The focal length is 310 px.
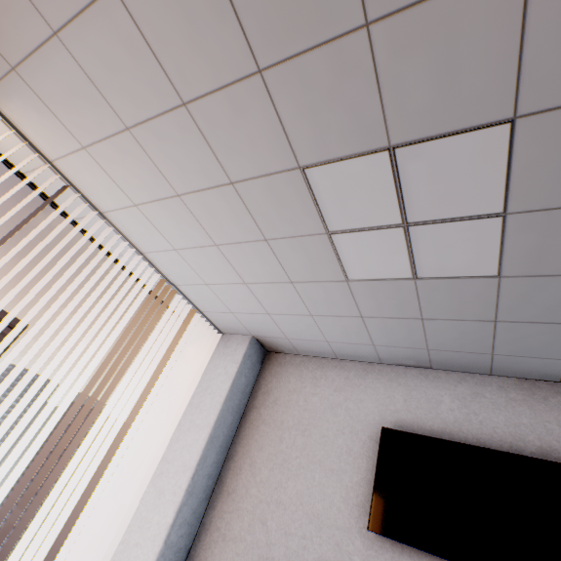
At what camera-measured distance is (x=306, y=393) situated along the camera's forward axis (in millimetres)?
3488

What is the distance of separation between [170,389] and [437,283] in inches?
129

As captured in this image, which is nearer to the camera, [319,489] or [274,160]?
[274,160]

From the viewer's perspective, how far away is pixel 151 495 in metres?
3.03

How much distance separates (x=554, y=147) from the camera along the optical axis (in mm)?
1316

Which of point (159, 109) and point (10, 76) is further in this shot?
point (10, 76)

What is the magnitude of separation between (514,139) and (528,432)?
7.78 feet

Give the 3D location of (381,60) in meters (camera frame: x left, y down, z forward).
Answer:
(-0.42, -0.89, 1.30)

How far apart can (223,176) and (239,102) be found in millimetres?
495

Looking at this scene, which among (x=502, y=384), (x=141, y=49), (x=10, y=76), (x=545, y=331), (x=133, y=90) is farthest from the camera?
(x=502, y=384)

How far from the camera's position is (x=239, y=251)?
2.61 metres

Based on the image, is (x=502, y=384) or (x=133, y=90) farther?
(x=502, y=384)

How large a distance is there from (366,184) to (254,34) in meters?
0.87

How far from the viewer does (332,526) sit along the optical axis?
258 cm

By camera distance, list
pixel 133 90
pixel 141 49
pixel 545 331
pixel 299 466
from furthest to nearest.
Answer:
1. pixel 299 466
2. pixel 545 331
3. pixel 133 90
4. pixel 141 49

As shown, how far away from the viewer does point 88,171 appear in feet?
8.05

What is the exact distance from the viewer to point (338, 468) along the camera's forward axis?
2849mm

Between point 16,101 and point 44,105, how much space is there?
23cm

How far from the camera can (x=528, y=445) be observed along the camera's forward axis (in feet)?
7.81

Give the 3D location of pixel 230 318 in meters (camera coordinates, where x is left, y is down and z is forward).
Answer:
(0.58, 0.45, 3.68)

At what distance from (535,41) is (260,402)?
11.9ft

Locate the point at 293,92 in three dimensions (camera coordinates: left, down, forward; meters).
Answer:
(-0.06, -0.89, 1.51)

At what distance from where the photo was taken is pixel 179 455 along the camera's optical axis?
320cm
